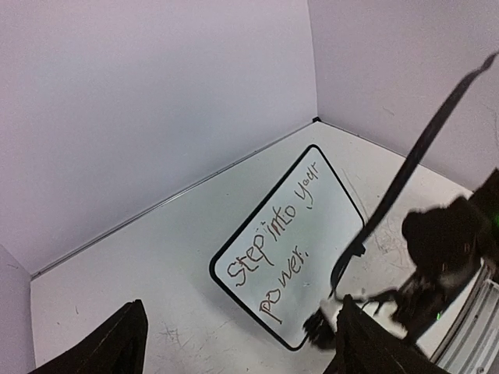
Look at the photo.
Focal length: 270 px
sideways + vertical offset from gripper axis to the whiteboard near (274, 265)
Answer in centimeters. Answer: The gripper should go 4.3 cm to the right and 17.1 cm down.
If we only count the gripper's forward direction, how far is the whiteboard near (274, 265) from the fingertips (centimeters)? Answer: 21.2 cm along the approach axis.
